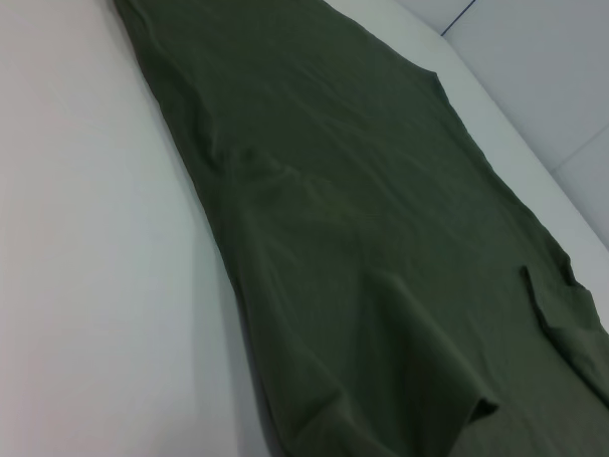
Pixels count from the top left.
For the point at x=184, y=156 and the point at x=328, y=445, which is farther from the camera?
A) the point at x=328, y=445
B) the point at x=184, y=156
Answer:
B
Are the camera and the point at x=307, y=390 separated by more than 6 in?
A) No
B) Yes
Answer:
B
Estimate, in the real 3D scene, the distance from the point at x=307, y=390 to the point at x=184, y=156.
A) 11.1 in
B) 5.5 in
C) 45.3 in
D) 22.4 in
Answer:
B
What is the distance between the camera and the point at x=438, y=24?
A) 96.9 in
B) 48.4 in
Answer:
B
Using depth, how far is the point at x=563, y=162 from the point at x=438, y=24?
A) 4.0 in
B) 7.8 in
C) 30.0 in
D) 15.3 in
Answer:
D
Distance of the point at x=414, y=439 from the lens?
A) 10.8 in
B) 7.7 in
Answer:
A
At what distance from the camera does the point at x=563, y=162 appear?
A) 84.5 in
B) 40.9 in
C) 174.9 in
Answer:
B
